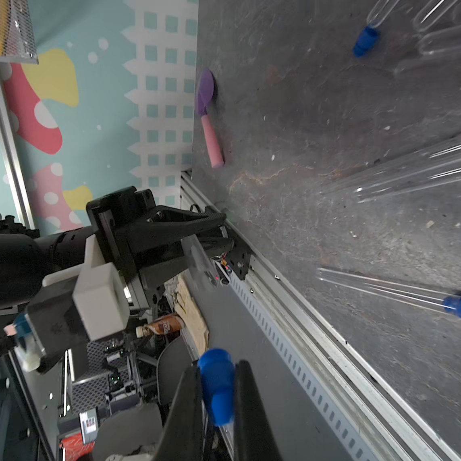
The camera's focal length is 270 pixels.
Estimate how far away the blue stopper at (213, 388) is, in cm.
8.4
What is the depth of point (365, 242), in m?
0.288
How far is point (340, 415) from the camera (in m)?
0.350
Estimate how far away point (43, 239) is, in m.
0.243
